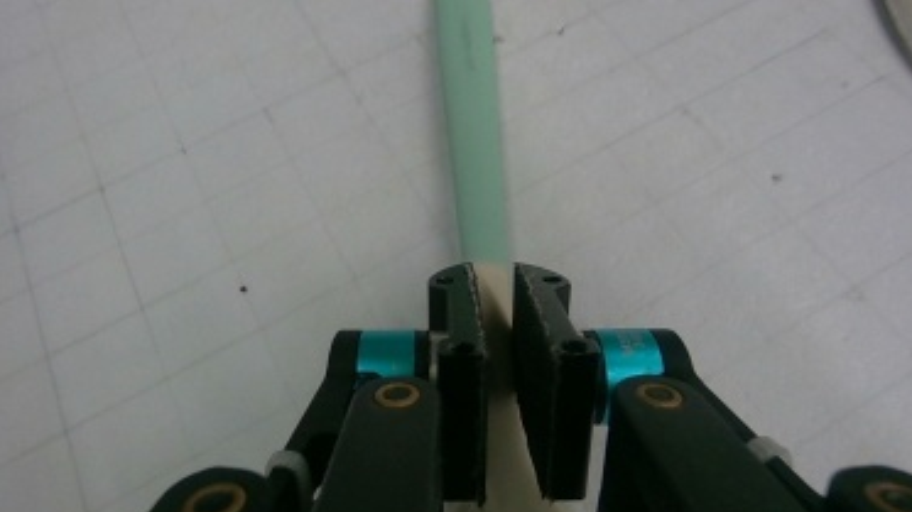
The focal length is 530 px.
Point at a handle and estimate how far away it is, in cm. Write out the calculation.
Position in the image: (474, 118)
Edge pixels: (446, 131), (500, 127)
Apparent size = √((500 - 446)² + (131 - 127)²) = 54 px
Real size ≈ 1.4 cm
Depth = focal length · real size / apparent size = 530 · 1.4 / 54 = 13.7 cm
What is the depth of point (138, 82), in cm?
15.4
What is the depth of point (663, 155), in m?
0.132
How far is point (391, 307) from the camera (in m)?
0.123
